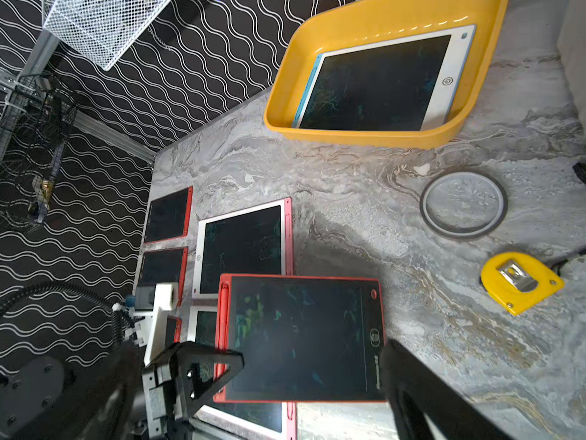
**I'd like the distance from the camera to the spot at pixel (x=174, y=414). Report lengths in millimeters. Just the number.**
254

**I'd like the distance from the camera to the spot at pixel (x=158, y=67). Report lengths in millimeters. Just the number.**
595

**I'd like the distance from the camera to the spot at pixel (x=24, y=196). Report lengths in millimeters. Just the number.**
579

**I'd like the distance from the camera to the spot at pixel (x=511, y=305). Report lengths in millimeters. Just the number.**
307

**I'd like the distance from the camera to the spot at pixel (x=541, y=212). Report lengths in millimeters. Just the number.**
336

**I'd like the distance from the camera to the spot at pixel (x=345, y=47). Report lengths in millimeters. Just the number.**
541

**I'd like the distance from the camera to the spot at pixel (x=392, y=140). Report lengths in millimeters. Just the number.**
392

